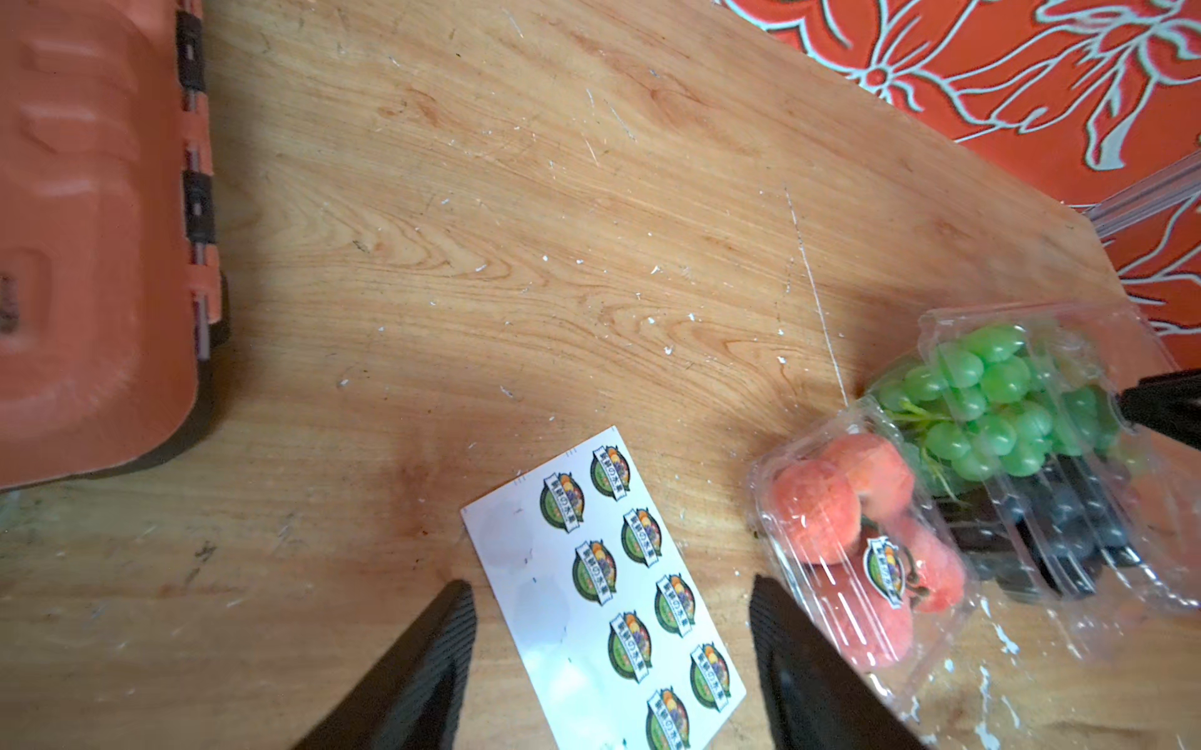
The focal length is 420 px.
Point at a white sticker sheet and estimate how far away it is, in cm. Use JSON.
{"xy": [552, 624], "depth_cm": 15.8}
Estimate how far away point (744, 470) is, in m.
0.217
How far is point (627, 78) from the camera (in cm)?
29.5
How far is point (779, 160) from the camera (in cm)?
33.2
